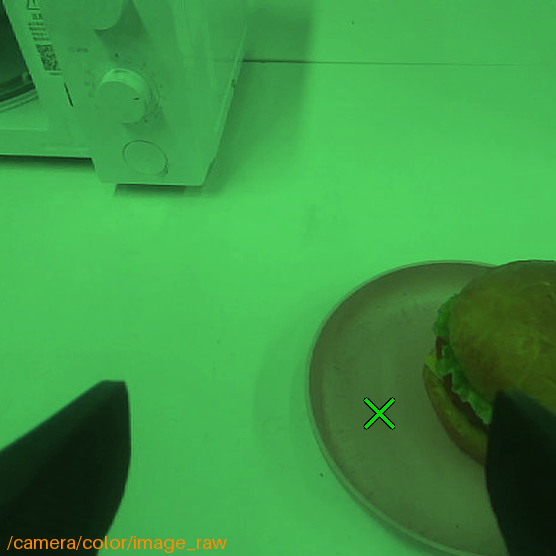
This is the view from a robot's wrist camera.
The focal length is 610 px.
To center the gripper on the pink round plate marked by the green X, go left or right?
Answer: right
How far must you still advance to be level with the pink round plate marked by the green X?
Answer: about 9 inches
